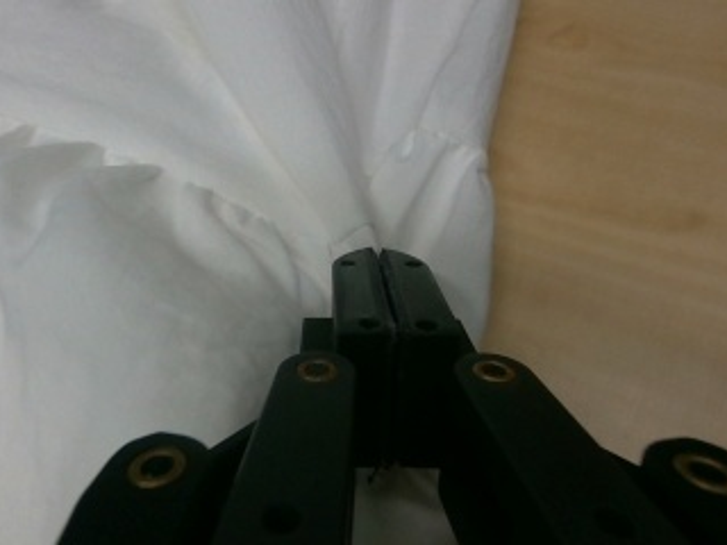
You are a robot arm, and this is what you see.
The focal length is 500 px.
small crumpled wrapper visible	no
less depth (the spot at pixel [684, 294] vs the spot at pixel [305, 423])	the spot at pixel [305, 423]
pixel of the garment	[130, 205]
